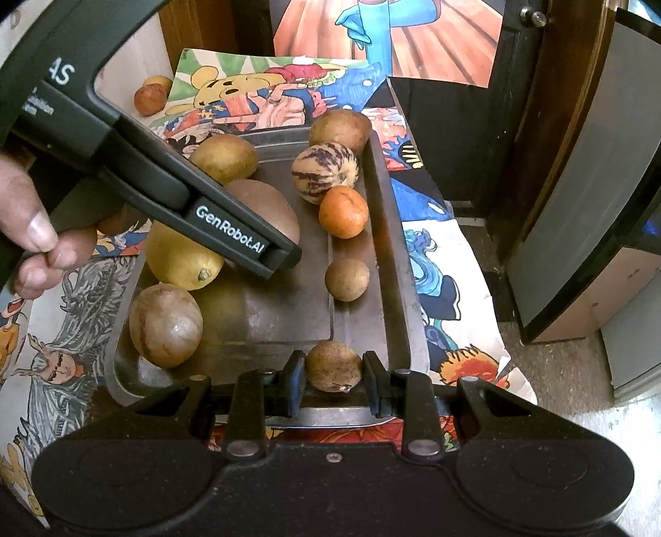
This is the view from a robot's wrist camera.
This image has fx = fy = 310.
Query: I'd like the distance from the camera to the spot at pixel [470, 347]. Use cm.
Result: 17 centimetres.
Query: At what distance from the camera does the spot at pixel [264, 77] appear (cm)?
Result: 45 centimetres.
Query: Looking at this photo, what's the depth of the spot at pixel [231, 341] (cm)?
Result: 18 centimetres.
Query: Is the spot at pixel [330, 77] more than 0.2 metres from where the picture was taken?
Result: Yes.
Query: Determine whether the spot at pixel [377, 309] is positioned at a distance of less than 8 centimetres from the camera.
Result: No.
